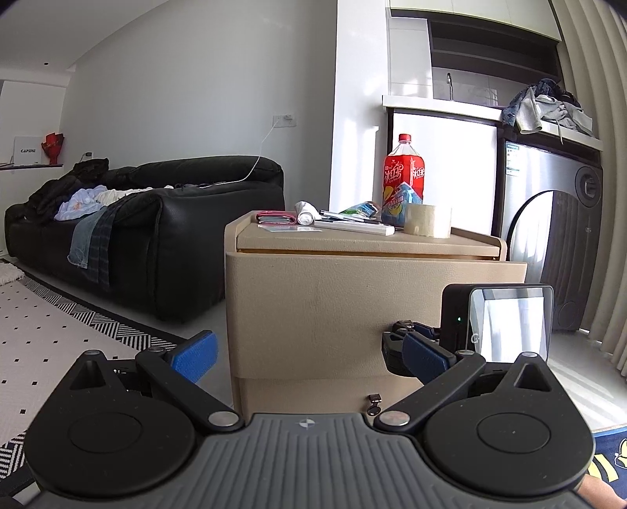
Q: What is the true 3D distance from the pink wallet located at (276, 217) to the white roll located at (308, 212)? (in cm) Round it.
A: around 6 centimetres
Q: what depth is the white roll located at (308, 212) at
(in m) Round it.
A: around 0.55 metres
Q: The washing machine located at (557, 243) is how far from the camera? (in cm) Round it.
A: around 93 centimetres
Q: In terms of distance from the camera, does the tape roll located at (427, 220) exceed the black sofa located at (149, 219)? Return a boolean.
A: false
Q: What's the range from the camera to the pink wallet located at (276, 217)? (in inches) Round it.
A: around 21 inches
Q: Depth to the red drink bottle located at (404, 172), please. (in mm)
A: around 593 millimetres
